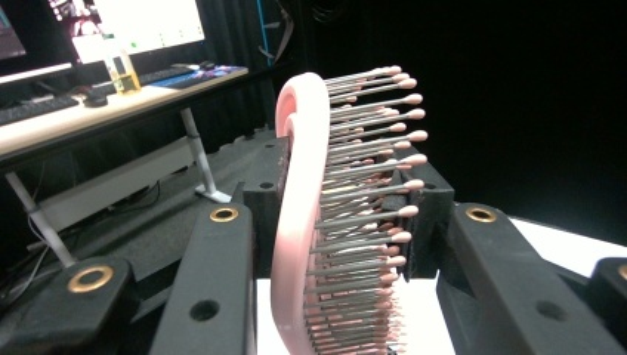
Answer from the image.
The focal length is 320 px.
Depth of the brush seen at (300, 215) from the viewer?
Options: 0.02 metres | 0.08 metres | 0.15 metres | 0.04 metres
0.08 metres
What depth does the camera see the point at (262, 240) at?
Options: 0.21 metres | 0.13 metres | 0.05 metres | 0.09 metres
0.09 metres
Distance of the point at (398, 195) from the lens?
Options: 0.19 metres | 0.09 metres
0.09 metres
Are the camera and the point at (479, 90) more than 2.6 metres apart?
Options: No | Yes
No
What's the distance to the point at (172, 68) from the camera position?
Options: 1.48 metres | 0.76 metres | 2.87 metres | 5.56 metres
1.48 metres
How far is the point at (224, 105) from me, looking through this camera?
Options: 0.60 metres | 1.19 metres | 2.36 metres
2.36 metres
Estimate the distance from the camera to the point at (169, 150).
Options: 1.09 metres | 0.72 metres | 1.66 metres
1.66 metres
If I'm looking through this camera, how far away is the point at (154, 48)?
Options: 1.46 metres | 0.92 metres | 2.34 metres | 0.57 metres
1.46 metres
